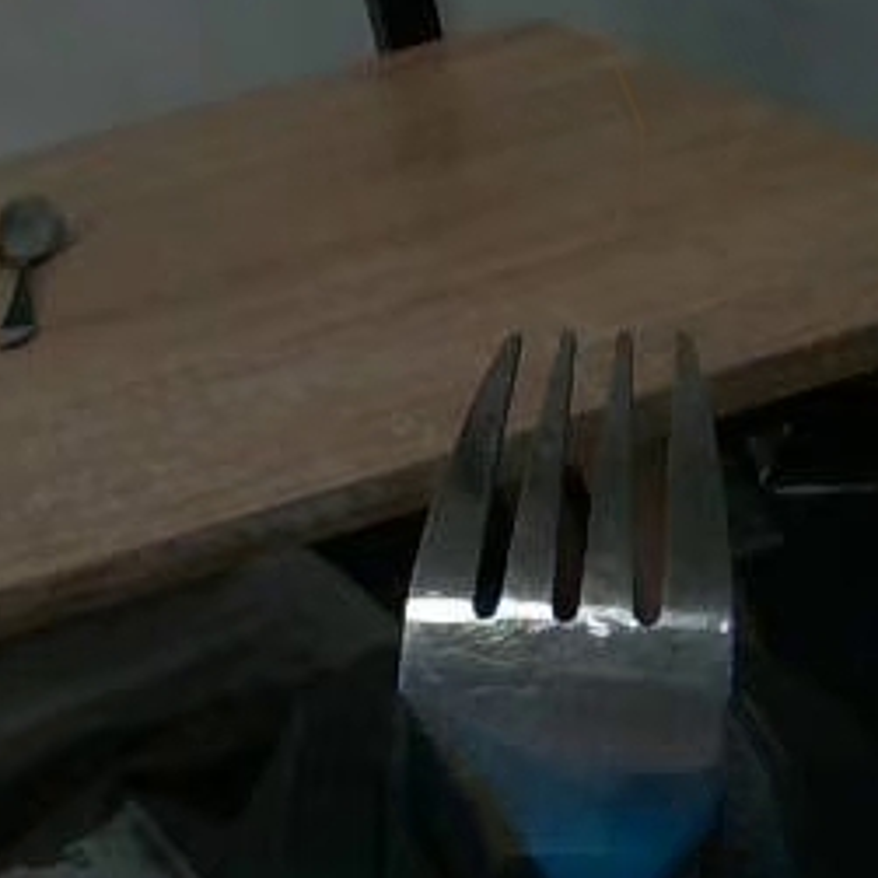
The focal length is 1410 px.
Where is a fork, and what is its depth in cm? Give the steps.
Location: (568, 704)
Edge pixels: (432, 844), (697, 844)
Span in pixels = 697 − 432 = 265 px
Real span ≈ 1.8 cm
Distance from the camera = focal length × real span / span in pixels = 1410 × 1.8 / 265 = 9.6 cm
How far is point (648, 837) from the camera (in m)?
0.092
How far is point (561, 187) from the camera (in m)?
0.623
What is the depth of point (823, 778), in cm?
8.7
